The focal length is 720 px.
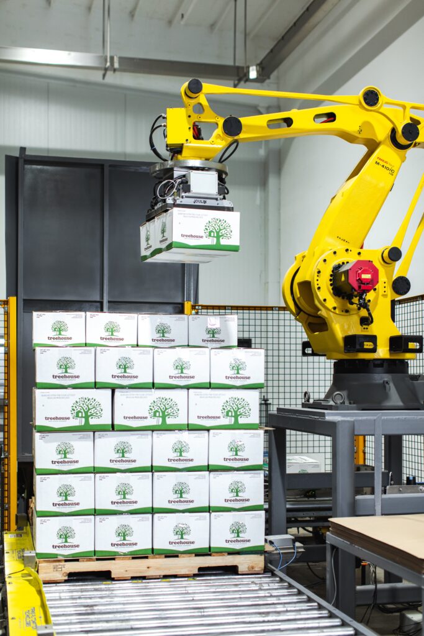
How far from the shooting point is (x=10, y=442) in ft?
22.1

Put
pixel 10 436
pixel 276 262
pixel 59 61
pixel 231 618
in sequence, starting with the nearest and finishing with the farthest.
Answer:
pixel 231 618 → pixel 10 436 → pixel 59 61 → pixel 276 262

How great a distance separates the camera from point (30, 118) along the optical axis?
11.5m

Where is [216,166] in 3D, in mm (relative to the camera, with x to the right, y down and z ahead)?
(33, -998, 4770)

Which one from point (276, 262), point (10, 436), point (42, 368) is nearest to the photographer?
point (42, 368)

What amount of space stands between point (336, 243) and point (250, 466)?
5.59 ft

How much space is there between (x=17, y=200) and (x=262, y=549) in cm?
429

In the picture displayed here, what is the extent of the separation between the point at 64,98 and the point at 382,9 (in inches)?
206

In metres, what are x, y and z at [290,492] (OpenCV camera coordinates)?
(0.70, 1.55, 6.41)

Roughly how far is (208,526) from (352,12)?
24.8 ft

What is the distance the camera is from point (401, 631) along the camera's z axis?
4.95 meters

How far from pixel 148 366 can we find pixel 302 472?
6.40 feet

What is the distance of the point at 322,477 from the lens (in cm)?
599

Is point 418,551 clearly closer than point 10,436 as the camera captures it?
Yes

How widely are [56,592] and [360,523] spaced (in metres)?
1.93

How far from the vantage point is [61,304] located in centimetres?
733

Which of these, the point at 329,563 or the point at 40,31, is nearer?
the point at 329,563

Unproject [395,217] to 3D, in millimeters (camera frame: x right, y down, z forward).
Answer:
(2202, -1201, 8656)

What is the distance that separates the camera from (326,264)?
5.09m

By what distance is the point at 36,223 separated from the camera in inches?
288

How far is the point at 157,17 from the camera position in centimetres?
1197

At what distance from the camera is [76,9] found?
11.6m

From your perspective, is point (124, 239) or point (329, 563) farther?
point (124, 239)
